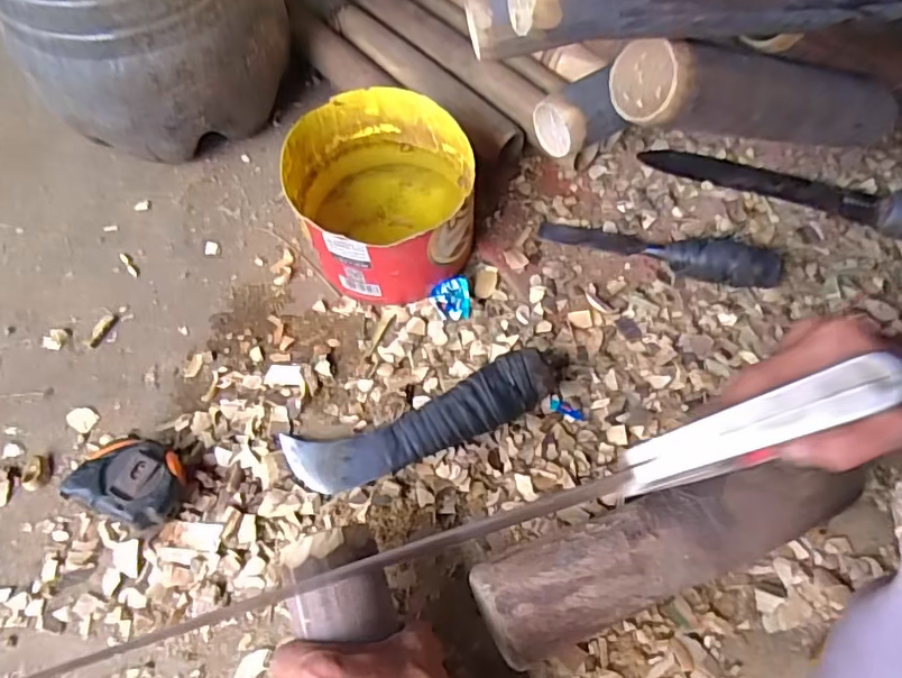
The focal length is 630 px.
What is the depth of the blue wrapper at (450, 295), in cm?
54.5
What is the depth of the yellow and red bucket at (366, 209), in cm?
54.7
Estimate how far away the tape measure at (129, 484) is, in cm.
46.0
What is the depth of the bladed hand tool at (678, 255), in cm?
55.6
